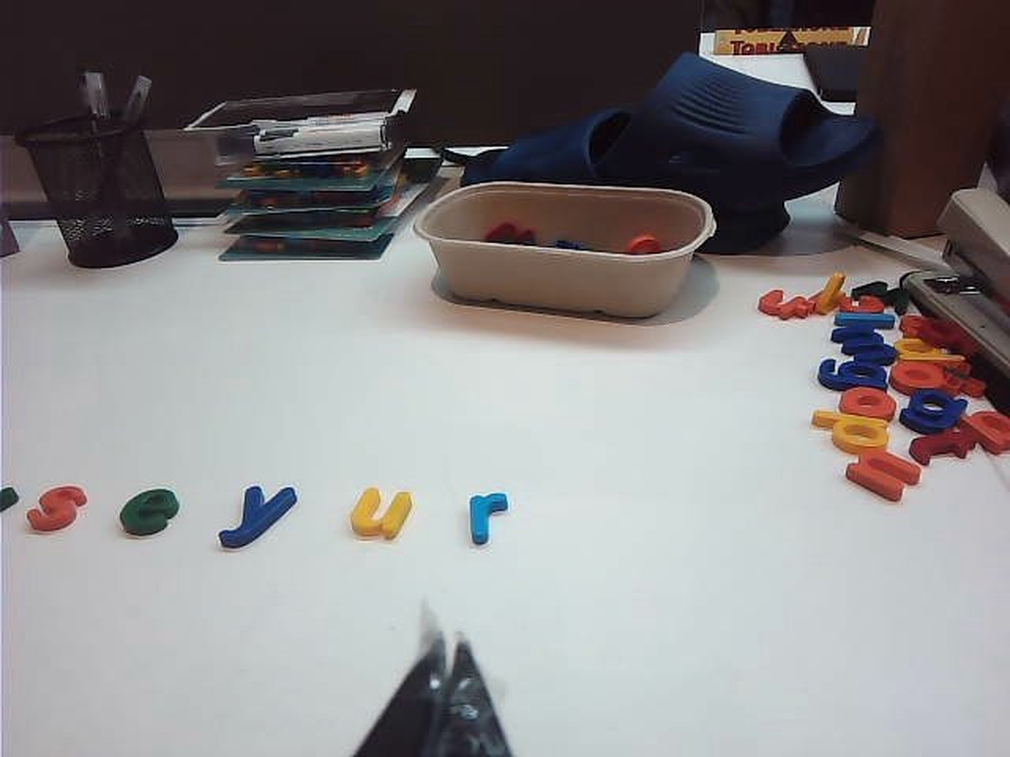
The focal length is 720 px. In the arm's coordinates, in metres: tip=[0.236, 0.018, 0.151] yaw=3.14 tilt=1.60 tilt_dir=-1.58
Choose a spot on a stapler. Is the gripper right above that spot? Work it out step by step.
Stapler: at (969, 295)
Going straight down, the gripper lands: below the picture
Error right in the picture ~ 0.259 m
Error up in the picture ~ 0.325 m
Picture right, in the arm's axes = (cos(yaw), sin(yaw)) = (cos(3.14), sin(3.14)) = (-1.000, 0.002)
Picture up, in the arm's axes = (-sin(yaw), cos(yaw)) = (-0.002, -1.000)
Move = error right * picture right + error up * picture up = 0.259 * (-1.000, 0.002) + 0.325 * (-0.002, -1.000) = (-0.260, -0.324) m
New position = tip + move = (0.236, 0.018) + (-0.260, -0.324) = (-0.024, -0.306) m
Distance to move = sqrt((-0.260)**2 + (-0.324)**2) = 0.415 m
Lined up (within 0.02 m)? 0.415 >= 0.02, so no
